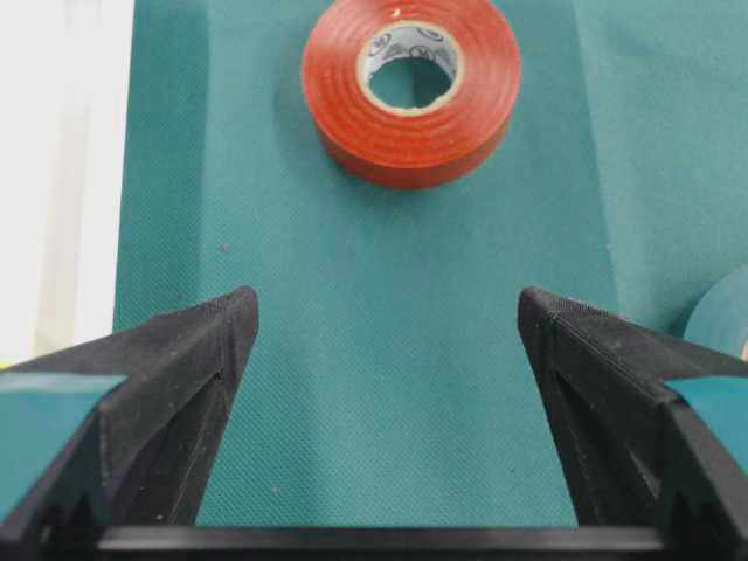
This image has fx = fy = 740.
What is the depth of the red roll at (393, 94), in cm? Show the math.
Physical size ≈ 7.0 cm
Edges: (305, 94), (517, 94)
Size in the image = 517 − 305 = 212 px
Distance from the camera = focal length × physical size ÷ size in the image = 740 × 7.0 ÷ 212 = 24.4 cm
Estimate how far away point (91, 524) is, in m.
0.099
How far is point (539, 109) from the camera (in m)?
0.265
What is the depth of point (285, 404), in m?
0.238
